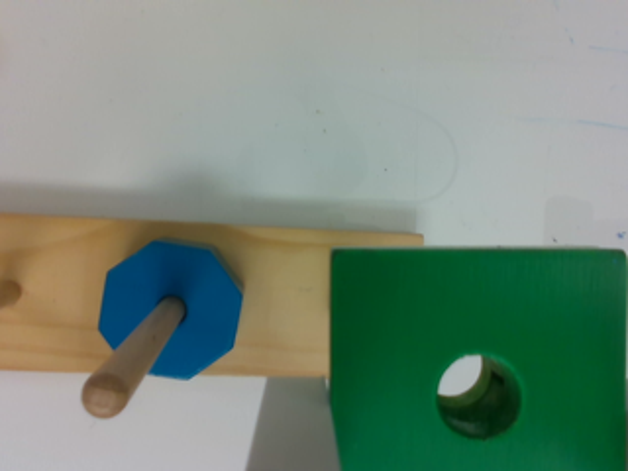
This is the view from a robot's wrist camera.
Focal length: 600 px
Q: How much is the distance from pixel (152, 432) to pixel (124, 99)?
(A) 0.20 meters (B) 0.10 meters (C) 0.05 meters (D) 0.40 meters
A: (A)
Q: How much is the distance from pixel (475, 152) to pixel (269, 128)?
(A) 0.13 meters (B) 0.09 meters (C) 0.18 meters
A: (A)
Q: How far does the camera sit from pixel (475, 152)?
(A) 0.12 meters (B) 0.37 meters (C) 0.21 meters (D) 0.65 meters
A: (B)
